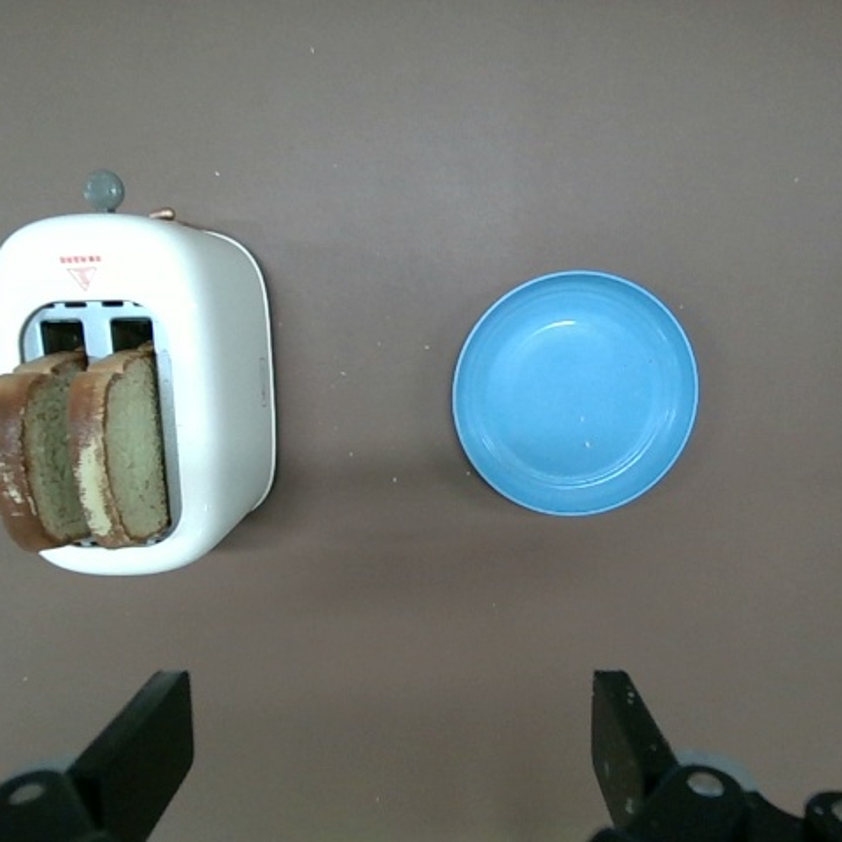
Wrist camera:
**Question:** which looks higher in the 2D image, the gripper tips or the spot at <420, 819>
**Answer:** the gripper tips

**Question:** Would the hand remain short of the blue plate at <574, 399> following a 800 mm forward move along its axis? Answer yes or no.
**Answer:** no

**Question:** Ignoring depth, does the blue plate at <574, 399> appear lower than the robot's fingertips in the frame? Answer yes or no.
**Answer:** no

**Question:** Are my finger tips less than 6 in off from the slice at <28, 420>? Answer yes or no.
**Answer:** no

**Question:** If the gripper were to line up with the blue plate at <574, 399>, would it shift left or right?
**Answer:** right

